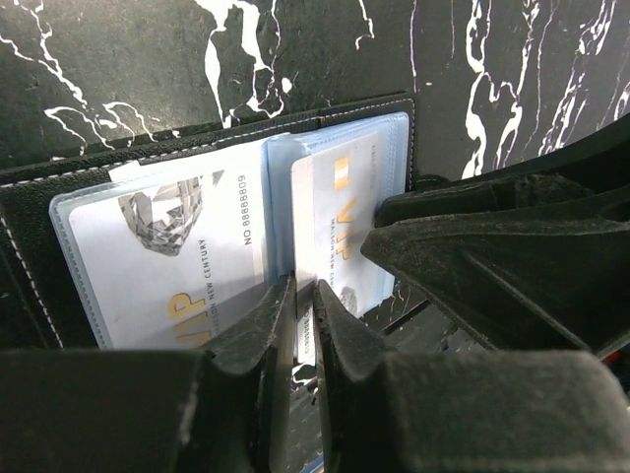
I need to know which of point (335, 100) and point (35, 240) is farther from the camera. Answer: point (335, 100)
Is it point (474, 168) or point (237, 62) that's closer to the camera? Answer: point (237, 62)
From the camera, how far is point (437, 299)? Answer: 0.14 meters
At what distance from the camera does point (72, 37) appear? Answer: 0.09 meters
For this image, determine the depth of point (468, 22). Answer: 0.18 meters
Taking depth into account, what's the distance between point (335, 100) and point (237, 62)? Answer: 0.04 meters
Give the 3D distance separating point (35, 240) and point (468, 22). Answer: 0.19 meters
